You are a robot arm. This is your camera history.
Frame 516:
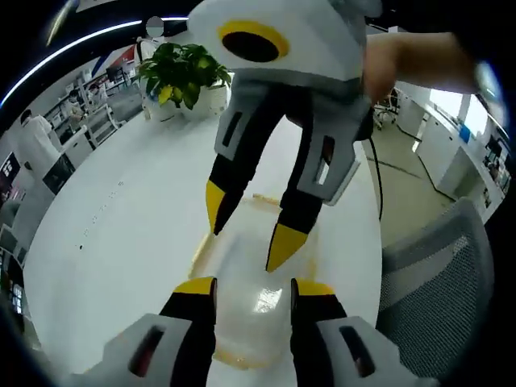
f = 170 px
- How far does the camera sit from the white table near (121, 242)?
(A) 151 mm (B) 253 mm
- B
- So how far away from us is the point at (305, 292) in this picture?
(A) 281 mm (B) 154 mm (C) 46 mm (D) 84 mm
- D
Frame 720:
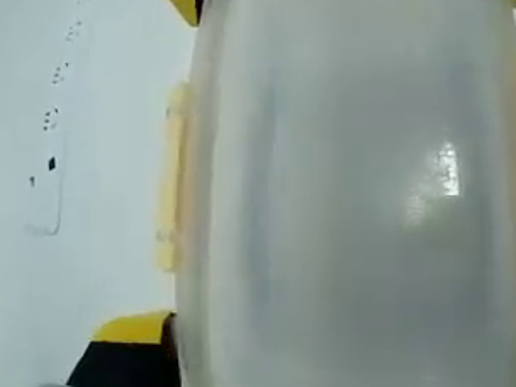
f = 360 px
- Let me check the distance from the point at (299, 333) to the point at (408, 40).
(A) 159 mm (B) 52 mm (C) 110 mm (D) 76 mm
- C
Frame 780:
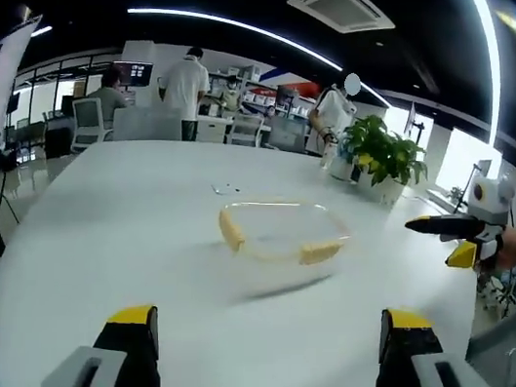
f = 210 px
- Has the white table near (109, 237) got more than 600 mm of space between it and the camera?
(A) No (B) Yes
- A
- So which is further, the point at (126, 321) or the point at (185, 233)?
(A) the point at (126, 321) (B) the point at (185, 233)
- B
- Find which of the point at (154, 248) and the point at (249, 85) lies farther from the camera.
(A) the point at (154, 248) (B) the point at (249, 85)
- B
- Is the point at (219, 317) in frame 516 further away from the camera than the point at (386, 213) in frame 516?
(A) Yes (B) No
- B
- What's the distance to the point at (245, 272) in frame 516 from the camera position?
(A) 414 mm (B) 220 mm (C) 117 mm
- B
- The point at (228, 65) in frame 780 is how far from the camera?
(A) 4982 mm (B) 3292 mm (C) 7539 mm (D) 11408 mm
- A
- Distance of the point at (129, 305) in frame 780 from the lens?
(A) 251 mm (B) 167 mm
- B
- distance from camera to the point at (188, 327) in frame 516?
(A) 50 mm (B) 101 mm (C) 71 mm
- A
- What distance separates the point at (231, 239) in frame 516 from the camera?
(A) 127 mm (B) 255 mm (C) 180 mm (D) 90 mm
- B
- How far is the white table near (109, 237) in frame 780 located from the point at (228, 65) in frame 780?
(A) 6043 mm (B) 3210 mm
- A
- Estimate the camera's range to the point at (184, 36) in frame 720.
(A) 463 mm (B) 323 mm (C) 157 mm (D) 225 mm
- D
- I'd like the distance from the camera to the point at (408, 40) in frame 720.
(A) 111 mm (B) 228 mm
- A
